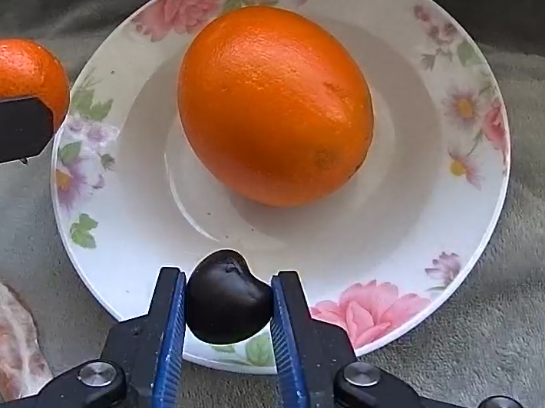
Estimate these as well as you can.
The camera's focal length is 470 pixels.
Operator: Exchanging the tangerine located at 9,76 with the orange located at 275,116, does the tangerine located at 9,76 travel toward the image's left or right side?
Robot: right
Operator: If you swept your eyes down from the top edge of the picture, which of the dark cherry-like fruit located at 228,306 or the orange located at 275,116 would you come to first?
Robot: the orange
Operator: Seen from the camera, which direction should I sweep my arm to get from the dark cherry-like fruit located at 228,306 over to the tangerine located at 9,76: left or right?
Robot: left
